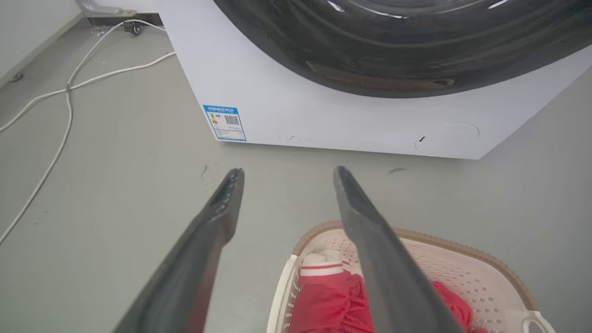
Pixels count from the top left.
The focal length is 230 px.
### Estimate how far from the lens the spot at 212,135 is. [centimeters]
It's about 62.1 cm away.

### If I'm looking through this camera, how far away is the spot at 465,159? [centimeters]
The depth is 56.4 cm.

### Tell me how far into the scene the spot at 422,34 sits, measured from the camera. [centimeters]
Somewhere near 27.8 cm.

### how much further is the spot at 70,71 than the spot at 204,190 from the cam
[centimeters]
Approximately 28.9 cm.

